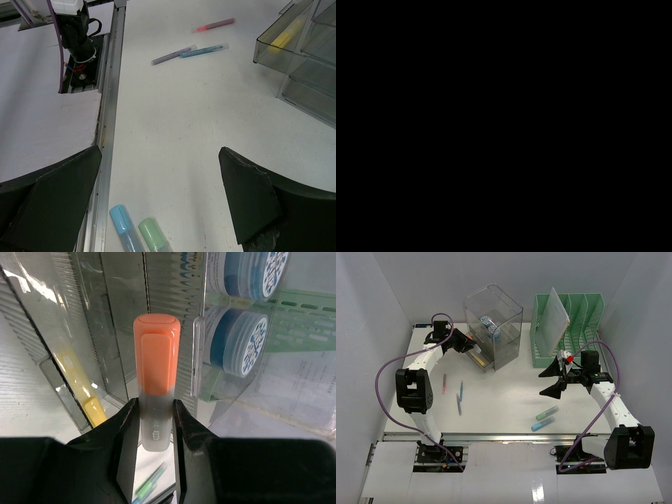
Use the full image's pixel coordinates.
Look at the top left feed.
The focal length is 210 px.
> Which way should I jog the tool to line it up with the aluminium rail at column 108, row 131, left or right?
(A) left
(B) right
(A) left
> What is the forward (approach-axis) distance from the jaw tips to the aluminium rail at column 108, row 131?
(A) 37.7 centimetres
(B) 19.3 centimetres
(B) 19.3 centimetres
